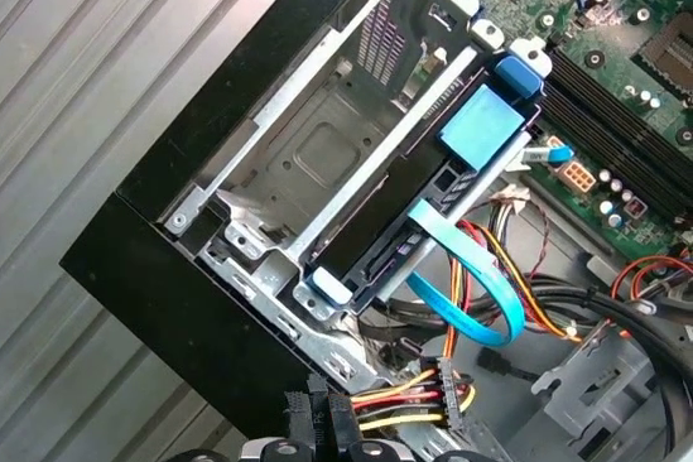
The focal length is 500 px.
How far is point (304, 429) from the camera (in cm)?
13.2
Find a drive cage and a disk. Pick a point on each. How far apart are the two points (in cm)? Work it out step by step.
Drive cage: at (313, 153), depth ≈ 34.6 cm
Disk: at (391, 249), depth ≈ 19.6 cm
Offset in the image plane ≈ 6.3 cm
Depth offset = 34.6 − 19.6 = 15.0 cm
Straight-line distance = √(offset in the image plane² + depth offset²) = √(6.3² + 15.0²) = 16.3 cm
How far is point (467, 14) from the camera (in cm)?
18.5
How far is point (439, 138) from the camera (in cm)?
18.9
